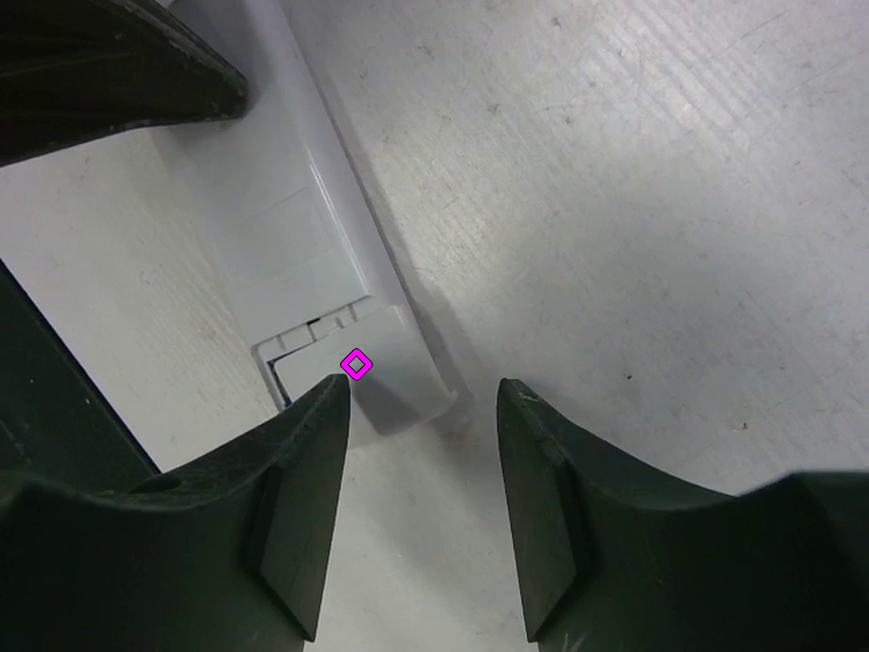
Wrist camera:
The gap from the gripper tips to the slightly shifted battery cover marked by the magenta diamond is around 21 mm.
